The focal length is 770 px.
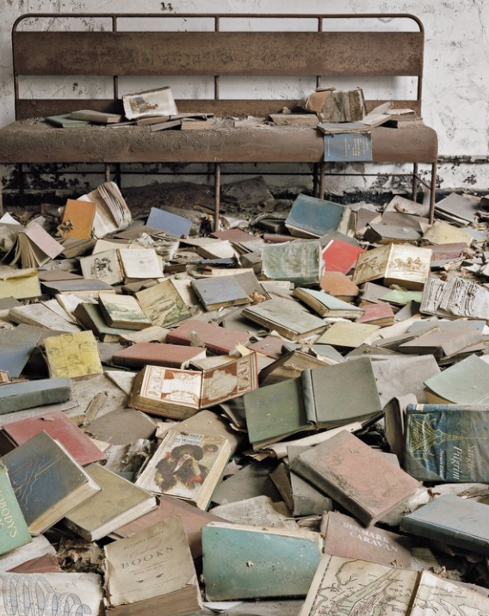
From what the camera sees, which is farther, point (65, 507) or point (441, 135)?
point (441, 135)

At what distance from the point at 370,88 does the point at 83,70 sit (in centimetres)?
231

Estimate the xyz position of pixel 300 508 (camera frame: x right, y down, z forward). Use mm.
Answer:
(164, 589, 2238)

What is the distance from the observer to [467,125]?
6524 mm

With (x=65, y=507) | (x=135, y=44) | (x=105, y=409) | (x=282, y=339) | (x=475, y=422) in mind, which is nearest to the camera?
(x=65, y=507)

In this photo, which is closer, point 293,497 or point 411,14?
point 293,497

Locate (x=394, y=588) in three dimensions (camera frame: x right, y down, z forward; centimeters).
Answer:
(34, 64, 172)

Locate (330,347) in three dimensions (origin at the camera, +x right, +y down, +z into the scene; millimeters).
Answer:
(375, 173, 3386)

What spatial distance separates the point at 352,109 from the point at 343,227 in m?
1.05

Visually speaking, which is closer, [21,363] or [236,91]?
[21,363]

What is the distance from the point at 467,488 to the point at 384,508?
1.18 ft

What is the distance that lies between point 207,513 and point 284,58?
4749mm

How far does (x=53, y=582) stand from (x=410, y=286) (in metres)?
3.01

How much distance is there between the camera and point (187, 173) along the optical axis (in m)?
6.39

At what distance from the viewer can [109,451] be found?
2.57 metres

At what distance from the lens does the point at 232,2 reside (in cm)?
623

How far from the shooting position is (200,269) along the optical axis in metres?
4.66

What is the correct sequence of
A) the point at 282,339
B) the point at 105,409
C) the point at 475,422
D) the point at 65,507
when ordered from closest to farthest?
1. the point at 65,507
2. the point at 475,422
3. the point at 105,409
4. the point at 282,339

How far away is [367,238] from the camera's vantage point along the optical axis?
215 inches

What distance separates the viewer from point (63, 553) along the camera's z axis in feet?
6.55

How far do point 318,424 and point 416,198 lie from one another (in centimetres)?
429

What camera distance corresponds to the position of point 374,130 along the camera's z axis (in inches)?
223

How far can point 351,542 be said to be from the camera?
2.05 metres
